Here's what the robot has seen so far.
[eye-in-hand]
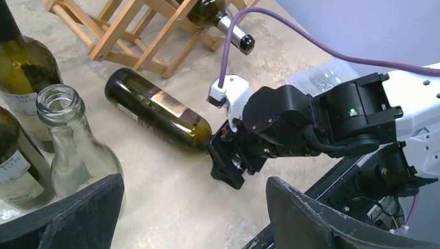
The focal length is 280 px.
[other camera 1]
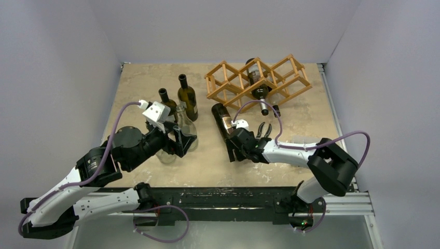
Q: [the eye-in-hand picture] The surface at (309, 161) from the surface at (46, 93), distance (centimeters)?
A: 52.4
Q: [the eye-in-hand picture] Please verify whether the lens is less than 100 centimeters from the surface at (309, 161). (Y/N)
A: Y
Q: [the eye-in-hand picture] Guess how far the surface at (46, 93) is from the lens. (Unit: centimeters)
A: 18.8
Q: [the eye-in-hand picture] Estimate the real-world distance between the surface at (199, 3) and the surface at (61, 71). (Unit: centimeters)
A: 30.2
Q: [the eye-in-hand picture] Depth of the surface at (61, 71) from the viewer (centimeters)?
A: 53.5
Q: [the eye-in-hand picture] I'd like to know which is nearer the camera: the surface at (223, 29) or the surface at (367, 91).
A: surface at (367, 91)
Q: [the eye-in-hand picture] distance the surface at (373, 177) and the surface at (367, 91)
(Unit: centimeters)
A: 30.3
